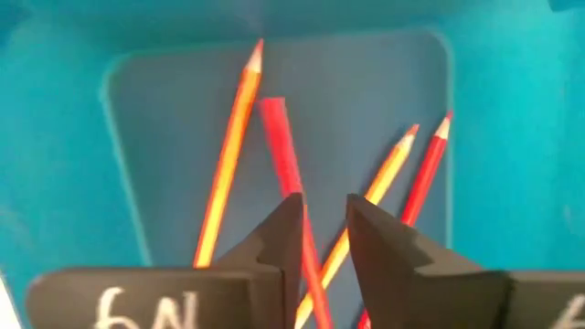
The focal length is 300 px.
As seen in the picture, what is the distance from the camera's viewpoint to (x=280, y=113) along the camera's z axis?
0.14 m

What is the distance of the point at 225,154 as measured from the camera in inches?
5.46

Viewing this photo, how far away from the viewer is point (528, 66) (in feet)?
0.36

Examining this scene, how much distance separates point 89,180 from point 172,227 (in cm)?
4.7

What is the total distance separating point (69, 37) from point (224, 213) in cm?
9.3

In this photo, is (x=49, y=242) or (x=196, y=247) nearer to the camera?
(x=49, y=242)

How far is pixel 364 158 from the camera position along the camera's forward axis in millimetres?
153

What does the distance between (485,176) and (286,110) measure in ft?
0.32

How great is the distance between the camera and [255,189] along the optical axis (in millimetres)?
147

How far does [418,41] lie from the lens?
0.14 m

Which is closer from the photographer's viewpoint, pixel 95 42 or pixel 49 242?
pixel 49 242

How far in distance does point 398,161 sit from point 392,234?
86 mm

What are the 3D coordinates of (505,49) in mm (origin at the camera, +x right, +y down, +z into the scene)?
(87, -46, 118)

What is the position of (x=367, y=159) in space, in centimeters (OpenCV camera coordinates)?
(4.0, -0.2, 15.3)

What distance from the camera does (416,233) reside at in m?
0.07

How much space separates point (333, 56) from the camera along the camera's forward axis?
0.459ft

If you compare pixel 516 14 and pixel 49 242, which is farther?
pixel 516 14

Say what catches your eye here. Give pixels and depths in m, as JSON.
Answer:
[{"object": "blue bin", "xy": [55, 137], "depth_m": 0.095}, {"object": "red pencil", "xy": [279, 137], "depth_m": 0.142}]
